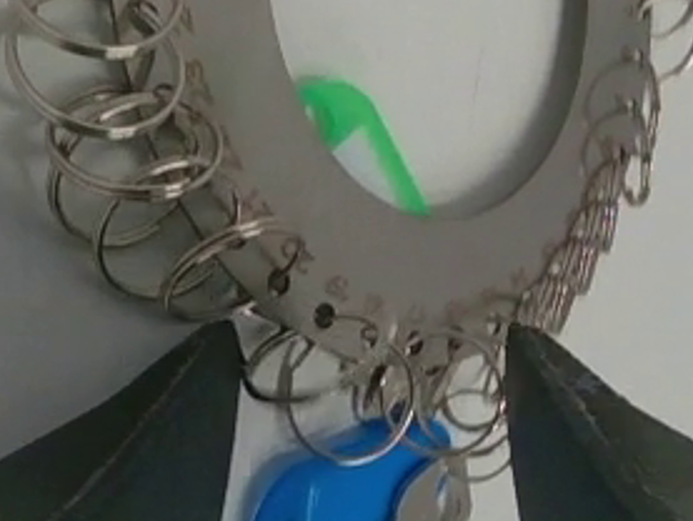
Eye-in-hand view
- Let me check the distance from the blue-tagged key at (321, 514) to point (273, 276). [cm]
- About 4.5 centimetres
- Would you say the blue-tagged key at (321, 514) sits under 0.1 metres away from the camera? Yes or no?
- No
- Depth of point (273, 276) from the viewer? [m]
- About 0.159 metres
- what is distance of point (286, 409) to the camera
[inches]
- About 6.6 inches
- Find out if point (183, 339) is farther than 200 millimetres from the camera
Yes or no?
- No
